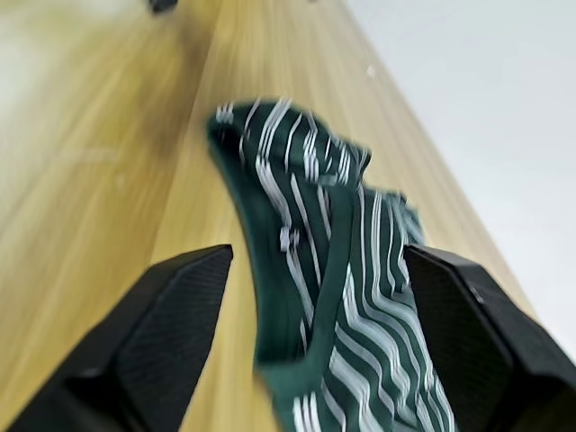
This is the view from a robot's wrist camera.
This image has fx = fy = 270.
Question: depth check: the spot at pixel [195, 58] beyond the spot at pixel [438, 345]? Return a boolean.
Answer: True

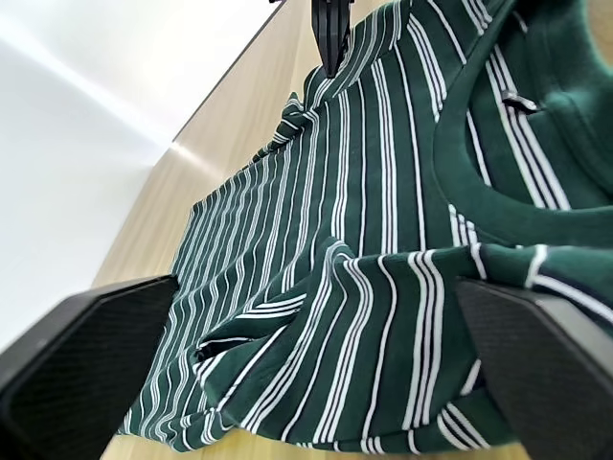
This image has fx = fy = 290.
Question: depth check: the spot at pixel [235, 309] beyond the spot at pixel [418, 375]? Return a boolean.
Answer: True

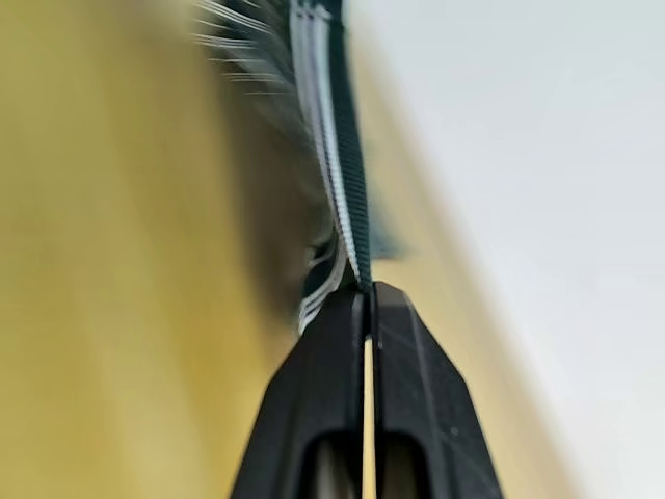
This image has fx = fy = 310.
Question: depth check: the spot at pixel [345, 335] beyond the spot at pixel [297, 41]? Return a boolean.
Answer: False

